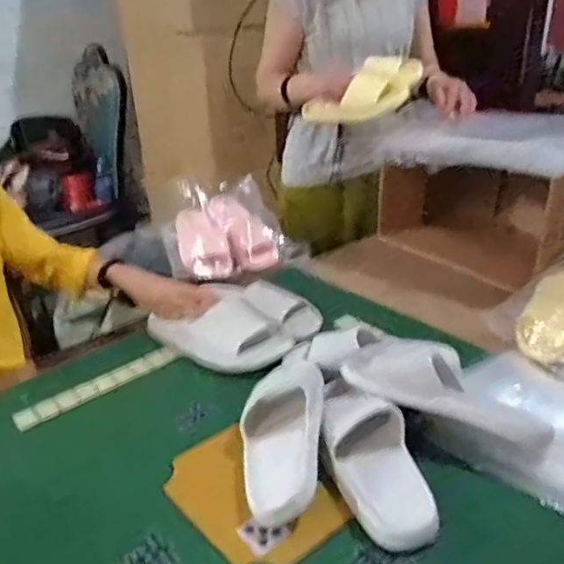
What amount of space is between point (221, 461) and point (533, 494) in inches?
14.36

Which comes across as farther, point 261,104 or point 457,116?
point 261,104

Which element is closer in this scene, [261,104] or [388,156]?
[388,156]

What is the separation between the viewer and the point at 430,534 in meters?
0.599

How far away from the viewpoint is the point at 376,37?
1.379 meters

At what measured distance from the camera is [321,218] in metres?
1.492

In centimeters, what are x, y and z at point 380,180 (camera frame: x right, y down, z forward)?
(22.2, -23.0, 130.7)

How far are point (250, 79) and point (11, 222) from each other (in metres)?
0.773

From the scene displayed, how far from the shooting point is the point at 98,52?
7.477 feet

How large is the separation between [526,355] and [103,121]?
78.99 inches

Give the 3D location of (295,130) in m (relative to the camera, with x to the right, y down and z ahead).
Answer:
(0.033, -0.392, 1.491)

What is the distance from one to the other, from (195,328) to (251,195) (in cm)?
53.7

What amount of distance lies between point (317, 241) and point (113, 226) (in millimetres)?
1291

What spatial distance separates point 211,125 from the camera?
2105 mm

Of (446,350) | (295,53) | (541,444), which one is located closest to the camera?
(541,444)

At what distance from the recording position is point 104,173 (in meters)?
2.424

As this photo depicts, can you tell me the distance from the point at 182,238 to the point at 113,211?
136.1 cm

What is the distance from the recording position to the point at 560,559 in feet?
1.875

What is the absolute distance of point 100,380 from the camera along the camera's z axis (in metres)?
0.897

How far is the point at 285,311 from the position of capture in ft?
3.146

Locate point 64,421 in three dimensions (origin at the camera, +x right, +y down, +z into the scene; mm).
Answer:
(-310, 199, 807)

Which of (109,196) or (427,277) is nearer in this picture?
(427,277)

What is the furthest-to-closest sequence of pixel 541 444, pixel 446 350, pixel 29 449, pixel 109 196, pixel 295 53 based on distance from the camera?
pixel 109 196, pixel 295 53, pixel 446 350, pixel 29 449, pixel 541 444
